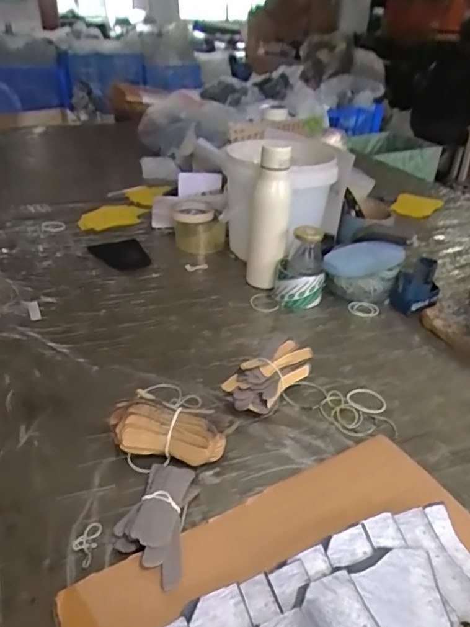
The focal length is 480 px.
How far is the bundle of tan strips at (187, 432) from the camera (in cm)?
51.3
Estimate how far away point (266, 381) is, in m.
0.584
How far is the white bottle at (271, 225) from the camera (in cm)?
81.8
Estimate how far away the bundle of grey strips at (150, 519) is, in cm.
44.5
